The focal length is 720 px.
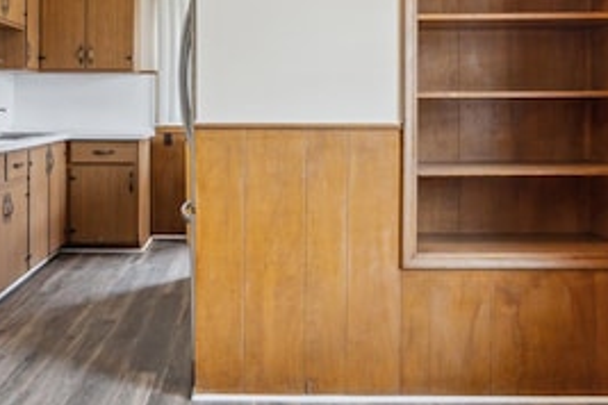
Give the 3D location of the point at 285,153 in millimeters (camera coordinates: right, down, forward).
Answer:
(-75, -188, 2698)

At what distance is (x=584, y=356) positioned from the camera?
2904 mm

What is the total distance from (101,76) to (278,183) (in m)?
3.47

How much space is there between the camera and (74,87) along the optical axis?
224 inches

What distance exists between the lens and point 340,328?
2796mm

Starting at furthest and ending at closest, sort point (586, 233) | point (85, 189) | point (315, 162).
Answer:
point (85, 189) → point (586, 233) → point (315, 162)

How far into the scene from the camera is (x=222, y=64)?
2.64m

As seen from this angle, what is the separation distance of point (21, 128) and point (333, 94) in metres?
3.86

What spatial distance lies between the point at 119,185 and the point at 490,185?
9.95ft

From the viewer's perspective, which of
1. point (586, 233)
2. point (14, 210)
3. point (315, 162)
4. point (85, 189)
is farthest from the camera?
point (85, 189)

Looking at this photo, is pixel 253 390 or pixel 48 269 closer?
pixel 253 390

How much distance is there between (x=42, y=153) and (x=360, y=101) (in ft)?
8.88

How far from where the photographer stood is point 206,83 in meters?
2.65

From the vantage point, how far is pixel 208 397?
2.79 metres

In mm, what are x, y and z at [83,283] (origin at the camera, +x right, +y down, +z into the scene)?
(-1383, 495, 4453)

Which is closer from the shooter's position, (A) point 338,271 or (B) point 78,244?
(A) point 338,271

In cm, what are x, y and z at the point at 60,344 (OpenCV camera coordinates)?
(-114, 65, 334)

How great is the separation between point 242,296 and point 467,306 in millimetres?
839

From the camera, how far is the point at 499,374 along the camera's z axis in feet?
9.43

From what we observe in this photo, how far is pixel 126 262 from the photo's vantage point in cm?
505

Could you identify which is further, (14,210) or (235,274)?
(14,210)

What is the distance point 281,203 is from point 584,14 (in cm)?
130

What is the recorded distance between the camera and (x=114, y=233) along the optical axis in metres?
5.33
